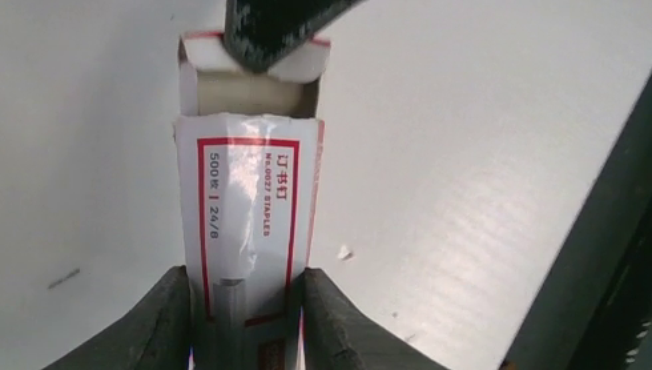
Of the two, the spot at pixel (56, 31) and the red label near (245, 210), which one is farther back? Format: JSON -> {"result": "spot at pixel (56, 31)"}
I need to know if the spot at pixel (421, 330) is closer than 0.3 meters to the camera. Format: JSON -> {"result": true}
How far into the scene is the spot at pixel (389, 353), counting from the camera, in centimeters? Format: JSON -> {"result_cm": 9.0}
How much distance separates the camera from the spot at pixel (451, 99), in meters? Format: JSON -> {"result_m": 0.226}
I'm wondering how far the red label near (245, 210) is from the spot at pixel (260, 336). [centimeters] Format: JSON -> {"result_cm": 2.9}
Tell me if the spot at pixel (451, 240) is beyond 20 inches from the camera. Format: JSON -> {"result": false}
